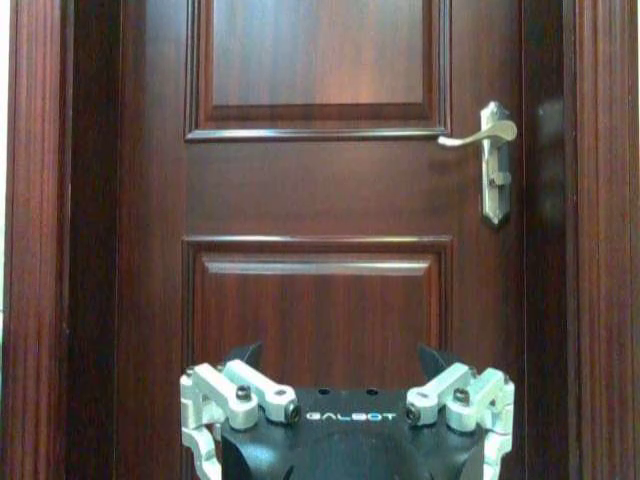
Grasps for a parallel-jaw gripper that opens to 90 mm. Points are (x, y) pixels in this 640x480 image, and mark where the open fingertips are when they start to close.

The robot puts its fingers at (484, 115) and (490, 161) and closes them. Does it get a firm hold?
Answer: Yes

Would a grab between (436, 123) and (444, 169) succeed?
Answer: No

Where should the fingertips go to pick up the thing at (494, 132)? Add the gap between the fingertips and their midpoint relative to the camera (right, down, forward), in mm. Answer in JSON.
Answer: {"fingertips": [[469, 129], [471, 157]], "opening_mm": 33, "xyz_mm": [227, -120, 507]}

